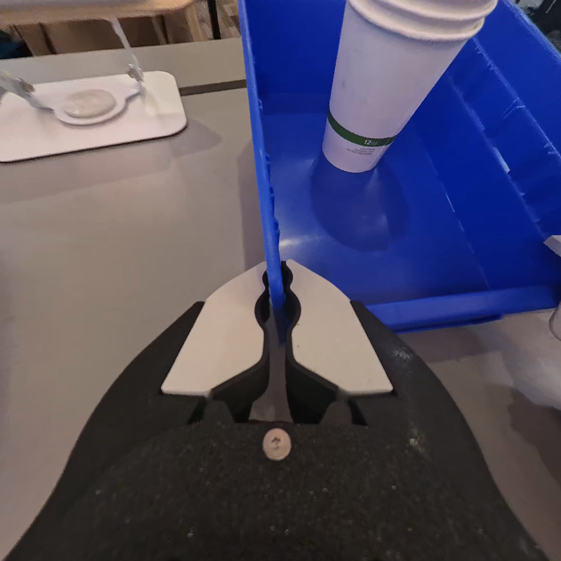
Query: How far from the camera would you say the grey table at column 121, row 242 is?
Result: That's 22.1 centimetres.
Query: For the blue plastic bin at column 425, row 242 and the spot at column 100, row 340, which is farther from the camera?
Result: The blue plastic bin at column 425, row 242 is the farther one.
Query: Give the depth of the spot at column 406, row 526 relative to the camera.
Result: About 3.9 centimetres from the camera.
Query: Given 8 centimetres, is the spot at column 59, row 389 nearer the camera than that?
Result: nope
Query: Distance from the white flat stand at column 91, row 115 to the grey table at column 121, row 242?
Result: I'd say 20.8 centimetres.
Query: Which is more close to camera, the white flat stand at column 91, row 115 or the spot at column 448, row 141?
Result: The spot at column 448, row 141 is nearer.
